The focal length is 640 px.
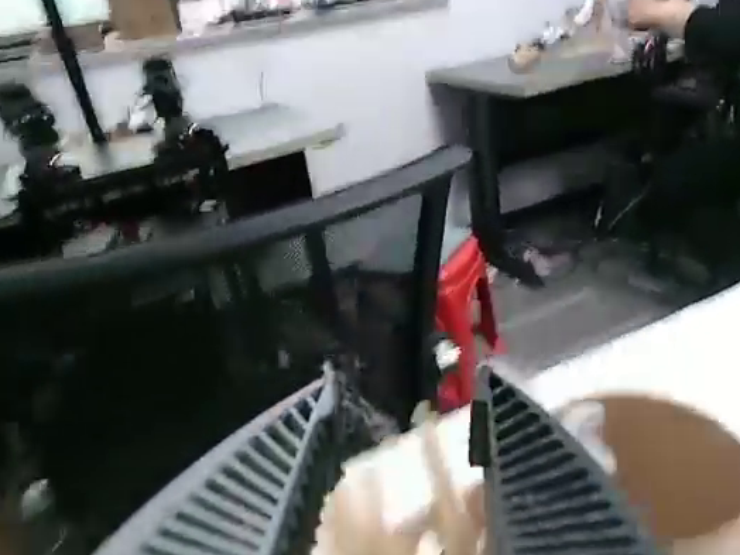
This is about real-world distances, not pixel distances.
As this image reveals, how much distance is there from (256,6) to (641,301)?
1.64 metres

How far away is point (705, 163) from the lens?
188.5cm

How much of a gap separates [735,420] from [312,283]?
34.7cm

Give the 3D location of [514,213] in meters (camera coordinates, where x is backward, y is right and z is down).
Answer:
(-2.648, 0.605, -0.266)

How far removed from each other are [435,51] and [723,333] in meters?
1.98

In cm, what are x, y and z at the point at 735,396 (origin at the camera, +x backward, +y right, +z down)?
(-49.9, 28.6, 9.3)

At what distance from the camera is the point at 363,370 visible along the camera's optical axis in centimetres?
70.2

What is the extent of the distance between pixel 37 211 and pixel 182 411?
810 mm

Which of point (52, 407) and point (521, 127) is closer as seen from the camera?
point (52, 407)

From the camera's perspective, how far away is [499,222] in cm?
245.4

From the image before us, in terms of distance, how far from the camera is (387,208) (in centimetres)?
56.9

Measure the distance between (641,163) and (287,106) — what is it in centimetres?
128.9

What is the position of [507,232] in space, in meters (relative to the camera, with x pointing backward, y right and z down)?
(-2.677, 0.582, -0.191)

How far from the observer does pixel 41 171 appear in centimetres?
116.1

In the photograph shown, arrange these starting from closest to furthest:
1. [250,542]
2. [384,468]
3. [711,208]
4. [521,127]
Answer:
[250,542], [384,468], [711,208], [521,127]

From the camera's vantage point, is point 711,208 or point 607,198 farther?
point 607,198

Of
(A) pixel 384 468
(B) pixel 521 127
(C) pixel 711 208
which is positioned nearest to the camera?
(A) pixel 384 468

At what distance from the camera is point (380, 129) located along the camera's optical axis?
2.37 meters

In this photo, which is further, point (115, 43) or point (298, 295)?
point (115, 43)

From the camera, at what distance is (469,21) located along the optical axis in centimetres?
235.5

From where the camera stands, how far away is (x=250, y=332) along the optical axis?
0.56 metres

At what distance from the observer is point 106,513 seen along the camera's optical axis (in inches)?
26.03

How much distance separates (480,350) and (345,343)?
45.61 inches
